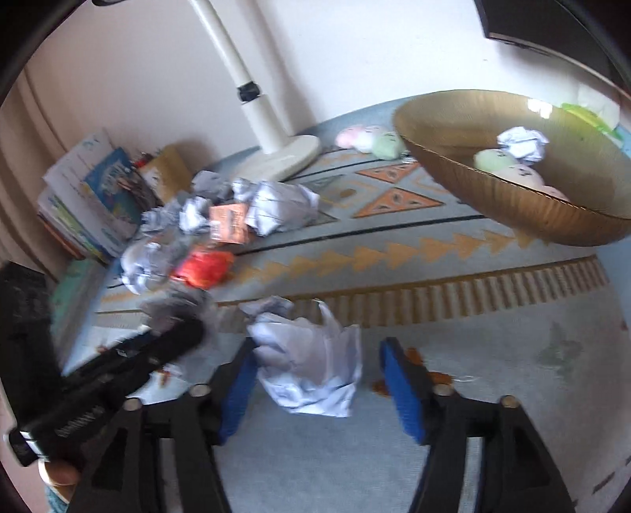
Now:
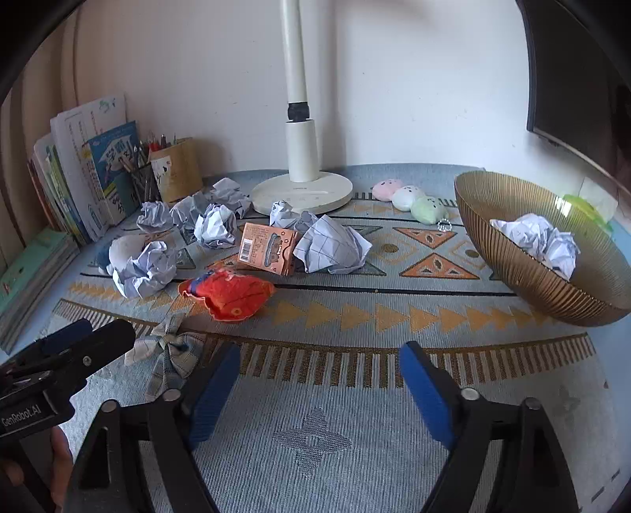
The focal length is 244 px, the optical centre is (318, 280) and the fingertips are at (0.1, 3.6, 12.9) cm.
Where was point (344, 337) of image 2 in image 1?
[290, 287]
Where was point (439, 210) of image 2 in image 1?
[399, 143]
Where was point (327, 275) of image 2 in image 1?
[283, 233]
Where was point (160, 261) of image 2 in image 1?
[157, 257]
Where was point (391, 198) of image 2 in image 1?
[353, 144]
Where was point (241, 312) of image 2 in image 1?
[208, 283]
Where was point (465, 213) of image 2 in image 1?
[407, 143]
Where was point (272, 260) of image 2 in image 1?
[231, 233]
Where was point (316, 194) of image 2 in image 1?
[284, 160]
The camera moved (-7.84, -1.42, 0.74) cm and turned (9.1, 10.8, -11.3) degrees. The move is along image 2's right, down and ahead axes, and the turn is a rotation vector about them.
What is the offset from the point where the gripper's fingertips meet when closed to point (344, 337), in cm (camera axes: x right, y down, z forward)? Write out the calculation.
Same point in image 1: (290, 287)
Lens distortion: small
Corrected for the turn = (290, 287) rotated by (-9.1, -10.8, 11.3) degrees = (236, 317)
Shift in x = 236 − 344 = -108 px
Pixels from centre = 236 − 318 = -82 px
Depth = (focal length × move right − pixels from centre × move ahead) ÷ shift = (244 × (-7.84) − (-82) × 0.74) ÷ (-108) = (-1912.96 − (-60.68)) ÷ (-108) = -1852.28 ÷ (-108) = 17.2 cm
Right of the camera = (x − centre x) × depth ÷ focal length = (344 − 318) × 17.2 ÷ 244 = 1.8 cm
Down from the camera = (y − centre y) × depth ÷ focal length = (337 − 280) × 17.2 ÷ 244 = 4.0 cm
Offset = (right, down, depth) − fingertips = (1.8, 4.0, 17.2) − (0.1, 3.6, 12.9) = (1.7, 0.4, 4.3) cm
If I closed now, would that point be between the fingertips? no
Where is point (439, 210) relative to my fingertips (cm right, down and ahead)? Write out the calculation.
Same point in image 1: (399, 143)
Lens distortion: large, but it has little effect on this depth
Corrected for the turn = (399, 143) rotated by (-9.1, -10.8, 11.3) degrees = (366, 207)
Shift in x = 366 − 439 = -73 px
Pixels from centre = 366 − 318 = 48 px
Depth = (focal length × move right − pixels from centre × move ahead) ÷ shift = (244 × (-7.84) − 48 × 0.74) ÷ (-73) = (-1912.96 − 35.52) ÷ (-73) = -1948.48 ÷ (-73) = 26.7 cm
Right of the camera ≈ 15.1 cm
Down from the camera ≈ -8.7 cm
Offset = (right, down, depth) − fingertips = (15.1, -8.7, 26.7) − (0.1, 3.6, 12.9) = (15.0, -12.3, 13.8) cm
If I closed now, would that point be between the fingertips? no
